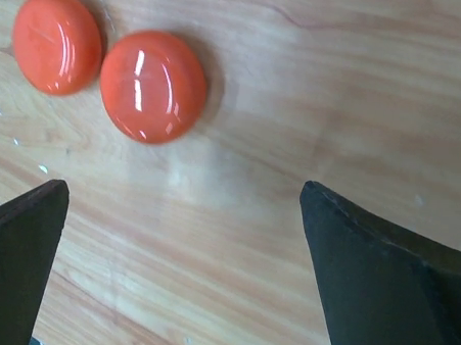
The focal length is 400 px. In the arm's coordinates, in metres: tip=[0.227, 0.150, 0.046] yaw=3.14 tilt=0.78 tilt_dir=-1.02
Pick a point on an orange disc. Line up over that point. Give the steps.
Orange disc: pixel (56, 38)
Going straight down, the gripper lands at: (221, 168)
Offset right in the picture ≈ -0.071 m
Offset up in the picture ≈ 0.058 m
Picture right, in the arm's axes = (cos(yaw), sin(yaw)) = (cos(3.14), sin(3.14)) = (-1.000, 0.002)
Picture up, in the arm's axes = (-sin(yaw), cos(yaw)) = (-0.002, -1.000)
Move = offset right · picture right + offset up · picture up = -0.071 · (-1.000, 0.002) + 0.058 · (-0.002, -1.000) = (0.071, -0.058) m
New position = tip + move = (0.227, 0.150) + (0.071, -0.058) = (0.298, 0.092) m
Length of the move = √(0.071² + (-0.058)²) = 0.092 m
Already lined up (within 0.02 m)? 0.092 ≥ 0.02, so no
